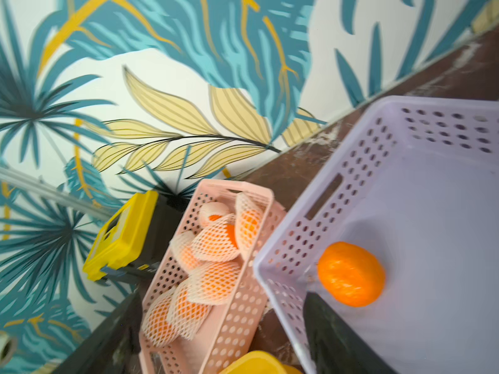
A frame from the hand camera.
Prompt: What's the move from fingertips to the pink basket seen at 222,339, per gripper axis?
Response: 0.2 cm right / 22.0 cm down / 10.8 cm forward

Prompt: What forward distance along the approach axis separates the fingertips from the orange seen at 351,274?
Response: 9.7 cm

Prompt: Measured only along the gripper's pointing direction, how far away from the fingertips is the purple basket seen at 424,173?
Response: 17.0 cm

